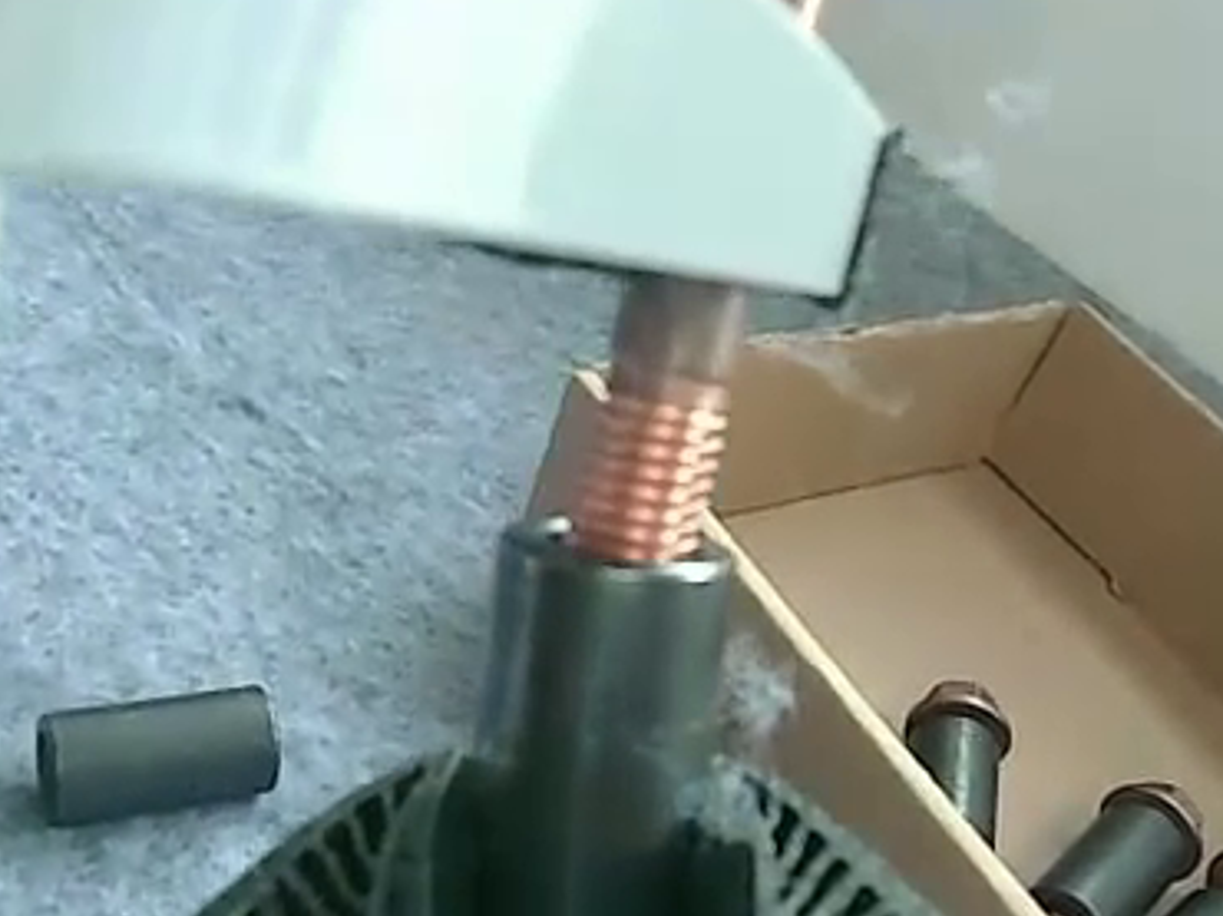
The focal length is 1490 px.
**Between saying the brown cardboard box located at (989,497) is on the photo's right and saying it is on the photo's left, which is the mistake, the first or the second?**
the second

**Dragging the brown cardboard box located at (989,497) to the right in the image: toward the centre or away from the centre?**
away from the centre

